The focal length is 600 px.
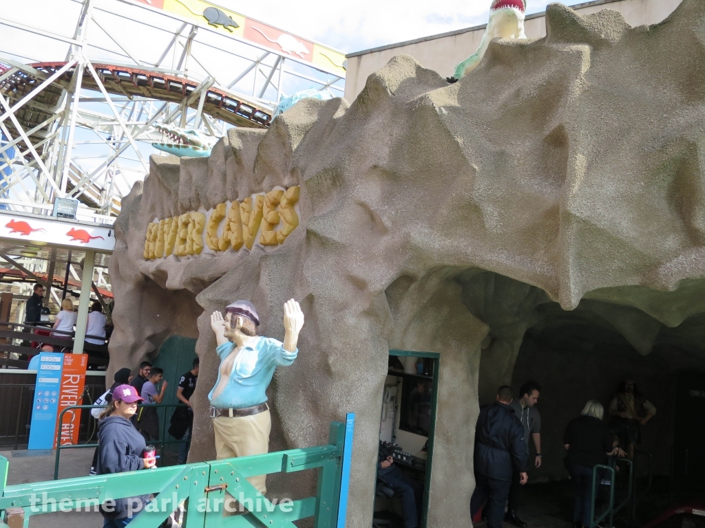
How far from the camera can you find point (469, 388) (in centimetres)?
585

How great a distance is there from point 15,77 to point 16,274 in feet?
17.8

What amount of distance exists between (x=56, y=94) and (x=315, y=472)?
16.4 metres

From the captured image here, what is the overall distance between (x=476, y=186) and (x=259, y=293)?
2332 mm

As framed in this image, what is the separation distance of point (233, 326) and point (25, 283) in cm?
2351

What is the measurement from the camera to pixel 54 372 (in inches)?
347

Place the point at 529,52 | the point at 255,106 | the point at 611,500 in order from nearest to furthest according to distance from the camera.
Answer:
1. the point at 529,52
2. the point at 611,500
3. the point at 255,106

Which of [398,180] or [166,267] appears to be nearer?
[398,180]

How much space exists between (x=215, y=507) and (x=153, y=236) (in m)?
7.07

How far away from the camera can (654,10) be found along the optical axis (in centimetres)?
723

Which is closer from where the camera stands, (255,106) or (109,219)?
(109,219)

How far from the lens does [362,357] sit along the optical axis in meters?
4.80

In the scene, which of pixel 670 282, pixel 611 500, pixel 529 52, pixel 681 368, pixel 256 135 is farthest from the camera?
pixel 681 368

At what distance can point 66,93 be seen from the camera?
1652cm

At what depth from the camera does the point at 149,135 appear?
19.3 m

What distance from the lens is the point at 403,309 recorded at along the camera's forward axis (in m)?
5.07

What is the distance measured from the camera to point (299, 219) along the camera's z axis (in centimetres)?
575

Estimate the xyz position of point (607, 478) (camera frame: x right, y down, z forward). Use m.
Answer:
(2.65, 2.23, 6.21)

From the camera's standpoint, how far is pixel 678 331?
6398 mm

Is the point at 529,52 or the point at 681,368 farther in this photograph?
the point at 681,368

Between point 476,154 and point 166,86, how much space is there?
47.4 feet

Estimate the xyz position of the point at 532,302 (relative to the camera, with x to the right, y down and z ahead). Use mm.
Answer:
(1798, 382, 5961)

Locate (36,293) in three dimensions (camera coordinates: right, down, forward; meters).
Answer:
(-6.39, 0.60, 12.05)
